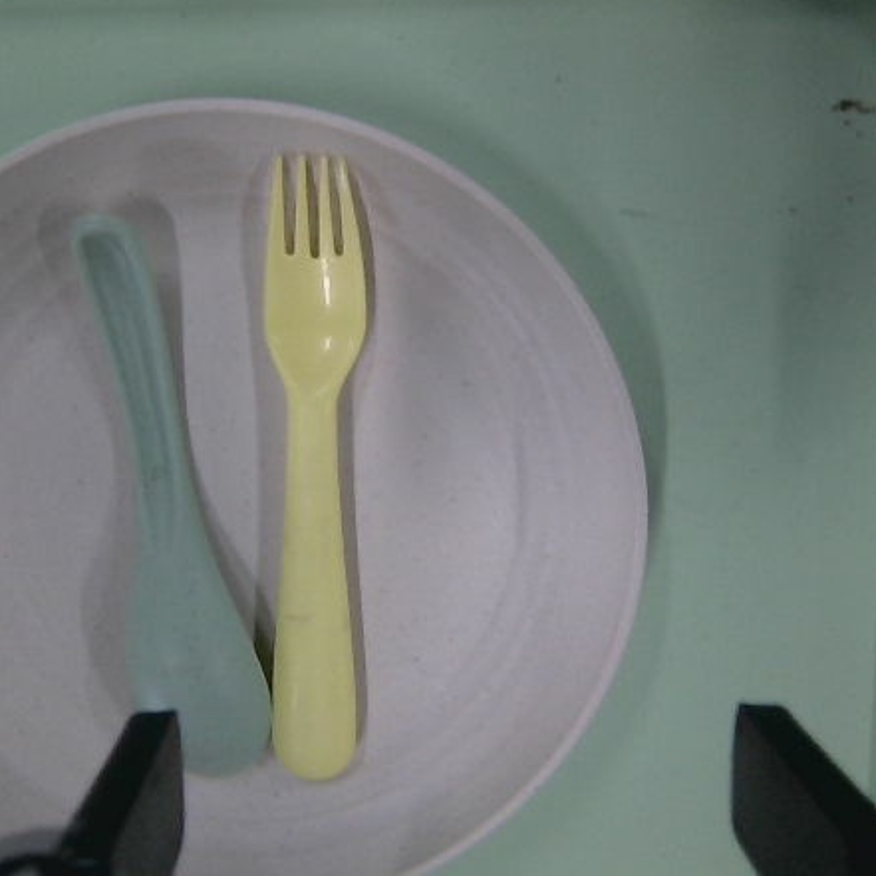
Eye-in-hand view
Does the fork at column 314, row 271 lie left or right of the jaws?
Left.
Distance from the end of the fingers to the tray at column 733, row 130, please. No need to be exact.
17 cm.
How much up-down offset separates the fork at column 314, row 271 from the TCP's approach line in the tool frame? No need to be exact.
Up by 8 cm.
